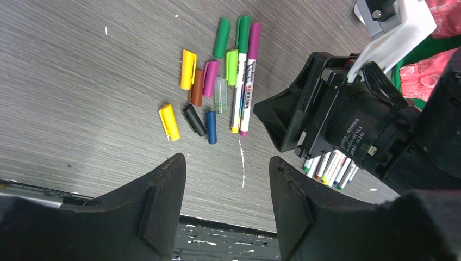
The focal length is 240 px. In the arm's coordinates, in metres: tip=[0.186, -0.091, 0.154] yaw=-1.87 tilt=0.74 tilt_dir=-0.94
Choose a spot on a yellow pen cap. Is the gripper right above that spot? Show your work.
Yellow pen cap: at (167, 114)
Where the gripper would land: (171, 116)
Offset right in the image ≈ -0.004 m
Offset up in the image ≈ 0.003 m
Image right, in the arm's axes = (cos(yaw), sin(yaw)) = (cos(-1.87), sin(-1.87)) = (-0.295, -0.956)
Image up, in the arm's axes = (-sin(yaw), cos(yaw)) = (0.956, -0.295)
Move = offset right · image right + offset up · image up = -0.004 · (-0.295, -0.956) + 0.003 · (0.956, -0.295) = (0.004, 0.003) m
Goal = tip + move = (0.186, -0.091) + (0.004, 0.003) = (0.190, -0.088) m
Length of the move = √(0.004² + 0.003²) = 0.005 m
Lined up (within 0.02 m)? 0.005 < 0.02, so yes
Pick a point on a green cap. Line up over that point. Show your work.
Green cap: at (244, 23)
Where the gripper would land: (171, 116)
Offset right in the image ≈ 0.091 m
Offset up in the image ≈ 0.100 m
Image right, in the arm's axes = (cos(yaw), sin(yaw)) = (cos(-1.87), sin(-1.87)) = (-0.295, -0.956)
Image up, in the arm's axes = (-sin(yaw), cos(yaw)) = (0.956, -0.295)
Move = offset right · image right + offset up · image up = 0.091 · (-0.295, -0.956) + 0.100 · (0.956, -0.295) = (0.069, -0.116) m
Goal = tip + move = (0.186, -0.091) + (0.069, -0.116) = (0.255, -0.207) m
Length of the move = √(0.069² + (-0.116)²) = 0.135 m
Lined up to begin with (within 0.02 m)? 0.135 ≥ 0.02, so no
